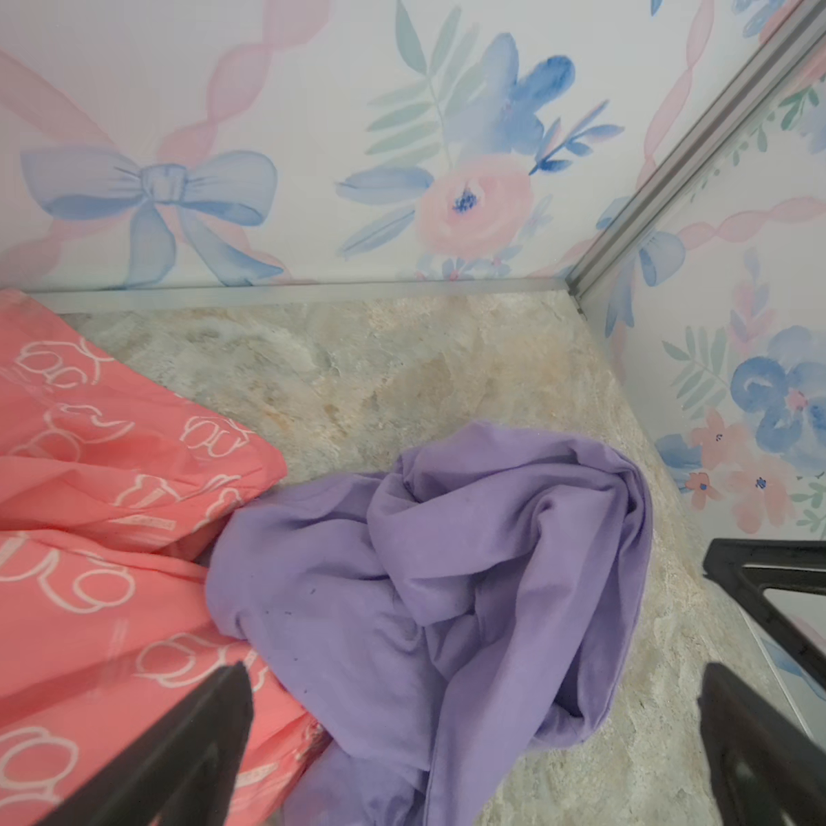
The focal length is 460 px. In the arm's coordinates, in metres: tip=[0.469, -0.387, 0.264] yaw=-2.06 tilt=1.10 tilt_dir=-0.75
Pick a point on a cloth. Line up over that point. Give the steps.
Cloth: at (434, 592)
Going straight down, the gripper lands at: (291, 725)
Gap right in the picture ≈ 0.071 m
Gap up in the picture ≈ 0.069 m
Picture right, in the arm's axes = (cos(yaw), sin(yaw)) = (cos(-2.06), sin(-2.06)) = (-0.470, -0.883)
Picture up, in the arm's axes = (-sin(yaw), cos(yaw)) = (0.883, -0.470)
Move = gap right × picture right + gap up × picture up = 0.071 × (-0.470, -0.883) + 0.069 × (0.883, -0.470) = (0.028, -0.095) m
New position = tip + move = (0.469, -0.387) + (0.028, -0.095) = (0.497, -0.482) m
Distance to move = √(0.028² + (-0.095)²) = 0.099 m
Lined up already (within 0.02 m)? 0.099 ≥ 0.02, so no
